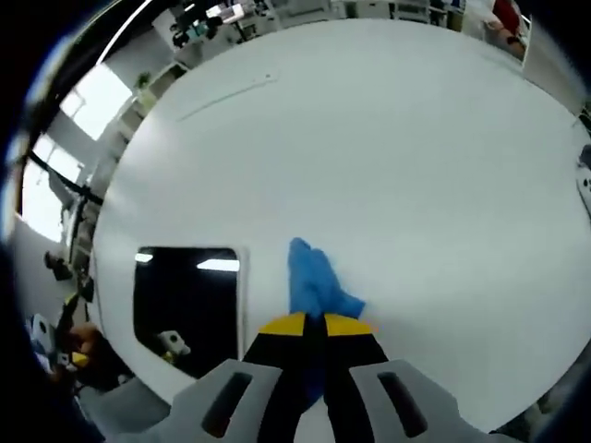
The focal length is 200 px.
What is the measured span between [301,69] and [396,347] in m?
0.451

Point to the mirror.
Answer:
(189, 295)

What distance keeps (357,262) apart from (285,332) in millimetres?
93

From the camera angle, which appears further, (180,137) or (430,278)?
(180,137)

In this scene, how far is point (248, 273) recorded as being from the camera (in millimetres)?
177

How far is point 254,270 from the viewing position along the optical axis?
0.581 ft

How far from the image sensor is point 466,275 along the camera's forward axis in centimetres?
12.3

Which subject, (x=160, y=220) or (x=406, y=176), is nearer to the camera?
(x=406, y=176)

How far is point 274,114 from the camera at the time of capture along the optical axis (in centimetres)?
25.2

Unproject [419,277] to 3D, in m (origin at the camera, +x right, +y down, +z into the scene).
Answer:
(0.095, 0.043, 0.137)

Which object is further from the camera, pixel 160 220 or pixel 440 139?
pixel 160 220

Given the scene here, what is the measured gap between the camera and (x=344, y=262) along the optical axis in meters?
0.159

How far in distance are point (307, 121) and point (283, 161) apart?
0.071 metres

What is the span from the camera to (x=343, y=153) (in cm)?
19.6

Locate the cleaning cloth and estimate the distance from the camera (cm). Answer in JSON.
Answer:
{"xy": [314, 277], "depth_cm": 11.7}

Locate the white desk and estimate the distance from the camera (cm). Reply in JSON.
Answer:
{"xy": [416, 166], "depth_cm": 17.0}

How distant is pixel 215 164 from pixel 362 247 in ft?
0.733

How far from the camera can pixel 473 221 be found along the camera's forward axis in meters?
0.136

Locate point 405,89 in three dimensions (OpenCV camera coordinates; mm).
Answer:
(153, -209, 213)

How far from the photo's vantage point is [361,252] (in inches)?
6.22
